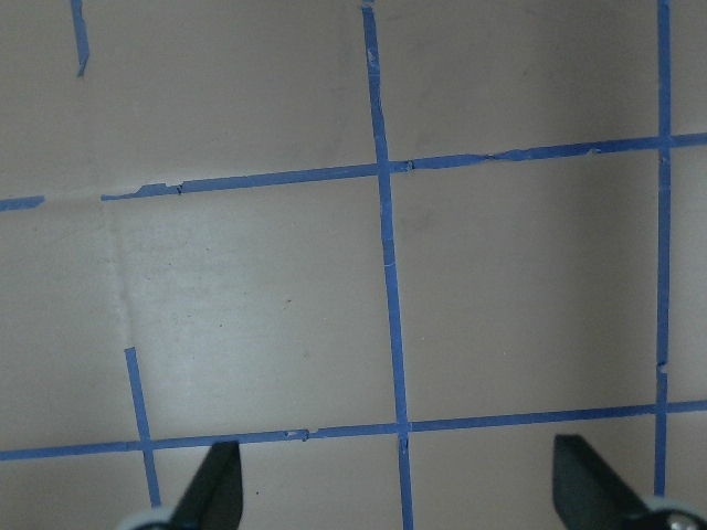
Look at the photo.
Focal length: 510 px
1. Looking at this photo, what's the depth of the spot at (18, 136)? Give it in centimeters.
45.3
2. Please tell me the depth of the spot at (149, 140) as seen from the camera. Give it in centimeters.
45.1
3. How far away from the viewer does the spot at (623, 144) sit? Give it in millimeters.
440
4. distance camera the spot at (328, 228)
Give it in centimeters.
45.9
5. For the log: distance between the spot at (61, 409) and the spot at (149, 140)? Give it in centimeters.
27.3
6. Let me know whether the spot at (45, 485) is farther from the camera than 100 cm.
No
